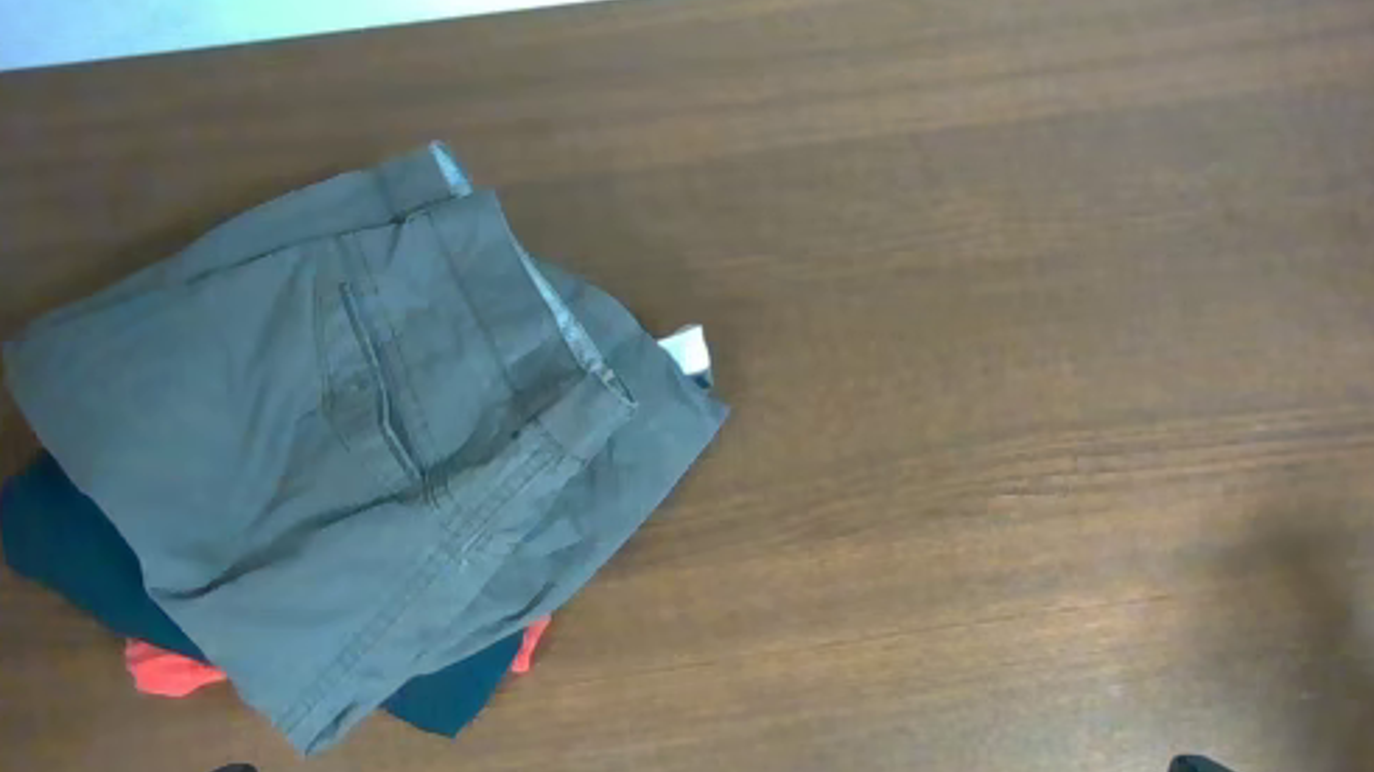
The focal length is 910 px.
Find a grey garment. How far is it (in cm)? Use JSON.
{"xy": [373, 426], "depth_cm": 44.0}
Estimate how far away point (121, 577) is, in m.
0.440
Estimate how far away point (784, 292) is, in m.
0.582
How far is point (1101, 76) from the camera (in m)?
0.638
